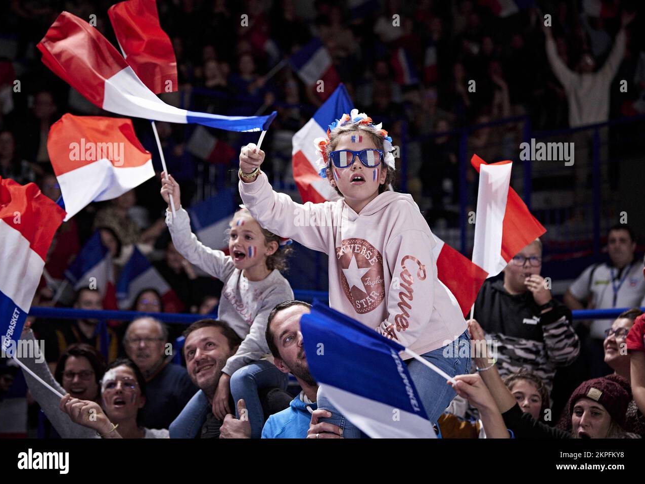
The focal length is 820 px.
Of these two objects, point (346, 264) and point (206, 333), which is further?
point (206, 333)

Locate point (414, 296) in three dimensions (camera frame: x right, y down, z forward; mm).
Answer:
(328, 195, 2936)

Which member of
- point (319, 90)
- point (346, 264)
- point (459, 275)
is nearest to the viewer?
point (346, 264)

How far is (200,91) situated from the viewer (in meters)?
7.34

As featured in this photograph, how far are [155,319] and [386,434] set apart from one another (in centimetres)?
251

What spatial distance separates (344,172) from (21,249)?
169cm

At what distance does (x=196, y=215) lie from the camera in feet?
22.4

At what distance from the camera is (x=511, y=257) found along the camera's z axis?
3.77 meters

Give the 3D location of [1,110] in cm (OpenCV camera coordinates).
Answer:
(-278, -114, 710)

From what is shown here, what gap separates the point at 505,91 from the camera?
8496 millimetres

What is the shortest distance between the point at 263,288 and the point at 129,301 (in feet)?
8.85

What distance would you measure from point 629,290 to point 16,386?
4.14 metres

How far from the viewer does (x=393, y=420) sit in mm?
2700

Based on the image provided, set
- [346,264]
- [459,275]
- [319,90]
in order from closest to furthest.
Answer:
1. [346,264]
2. [459,275]
3. [319,90]

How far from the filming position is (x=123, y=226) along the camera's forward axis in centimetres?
693

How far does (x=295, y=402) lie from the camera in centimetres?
333

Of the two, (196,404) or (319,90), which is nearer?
(196,404)

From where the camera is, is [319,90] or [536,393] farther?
[319,90]

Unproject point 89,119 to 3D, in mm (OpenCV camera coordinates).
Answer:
(-1219, -641, 4295)

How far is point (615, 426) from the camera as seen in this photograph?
362 centimetres

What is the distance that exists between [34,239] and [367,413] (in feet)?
6.68

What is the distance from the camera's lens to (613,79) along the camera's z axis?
7.94 m
